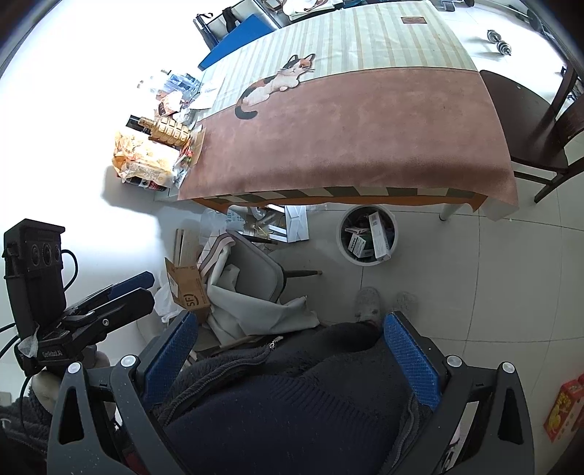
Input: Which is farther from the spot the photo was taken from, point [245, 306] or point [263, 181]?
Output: point [245, 306]
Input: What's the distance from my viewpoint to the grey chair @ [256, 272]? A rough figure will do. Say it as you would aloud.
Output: eighty-nine centimetres
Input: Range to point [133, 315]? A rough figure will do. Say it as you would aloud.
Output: twelve centimetres
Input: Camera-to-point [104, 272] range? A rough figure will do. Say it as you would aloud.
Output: sixty-six centimetres
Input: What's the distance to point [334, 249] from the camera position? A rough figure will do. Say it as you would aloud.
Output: one hundred nineteen centimetres
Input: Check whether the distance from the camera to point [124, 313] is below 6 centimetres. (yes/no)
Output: no
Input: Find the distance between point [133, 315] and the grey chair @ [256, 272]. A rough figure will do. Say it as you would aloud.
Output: seventy-seven centimetres
